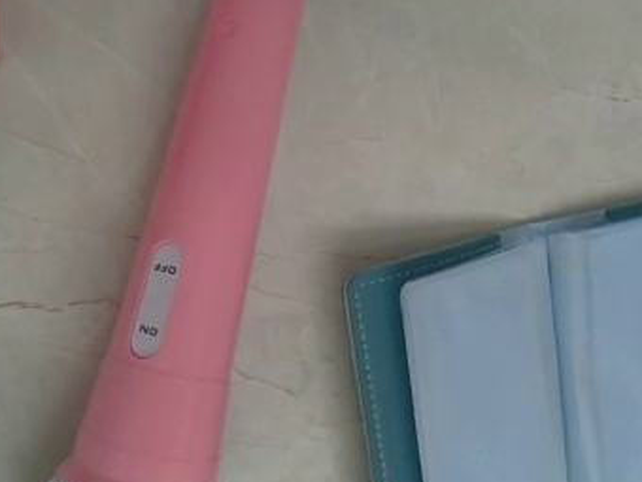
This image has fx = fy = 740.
* **the point at <539, 112> distance to camera (inches):** 9.2
* **the open card holder at <557, 386> range from camera (inches):** 9.3
* **spatial distance the point at <495, 293> to the open card holder at <557, 386> (inches):** 1.6
